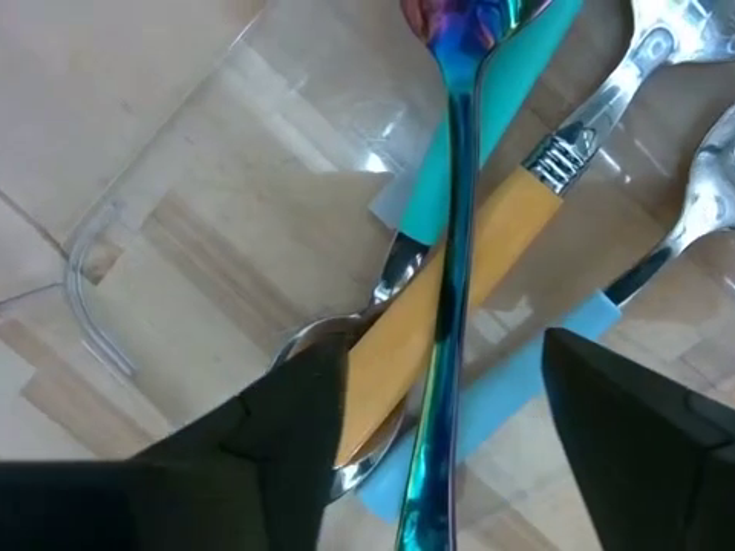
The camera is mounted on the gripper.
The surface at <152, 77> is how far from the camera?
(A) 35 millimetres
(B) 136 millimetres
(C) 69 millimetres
B
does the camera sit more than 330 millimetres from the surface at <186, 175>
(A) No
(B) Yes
A
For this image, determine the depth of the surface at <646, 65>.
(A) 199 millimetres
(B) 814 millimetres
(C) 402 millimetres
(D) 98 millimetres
D
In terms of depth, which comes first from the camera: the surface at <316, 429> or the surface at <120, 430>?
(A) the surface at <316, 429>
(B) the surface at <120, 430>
A
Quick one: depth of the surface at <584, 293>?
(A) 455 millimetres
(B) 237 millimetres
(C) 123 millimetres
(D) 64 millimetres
C
